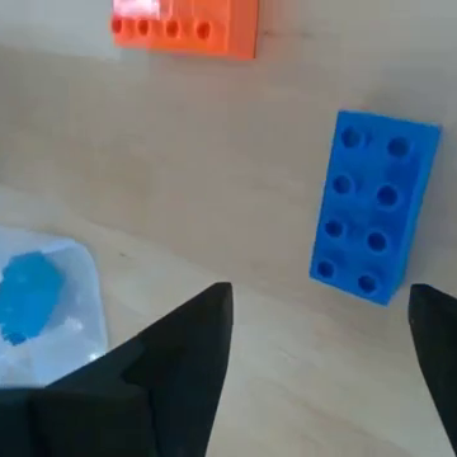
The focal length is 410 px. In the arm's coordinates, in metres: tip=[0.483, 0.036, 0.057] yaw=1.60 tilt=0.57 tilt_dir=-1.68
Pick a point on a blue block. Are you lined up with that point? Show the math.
Blue block: at (376, 206)
Spot straight below the gripper: (381, 250)
Offset right in the image ≈ -0.004 m
Offset up in the image ≈ 0.015 m
Image right, in the arm's axes = (cos(yaw), sin(yaw)) = (cos(1.60), sin(1.60)) = (-0.029, 1.000)
Image up, in the arm's axes = (-sin(yaw), cos(yaw)) = (-1.000, -0.029)
Move = offset right × image right + offset up × image up = -0.004 × (-0.029, 1.000) + 0.015 × (-1.000, -0.029) = (-0.015, -0.004) m
Target = tip + move = (0.483, 0.036) + (-0.015, -0.004) = (0.468, 0.032) m
Length of the move = √((-0.015)² + (-0.004)²) = 0.016 m
Lined up (within 0.02 m)? 0.016 < 0.02, so yes
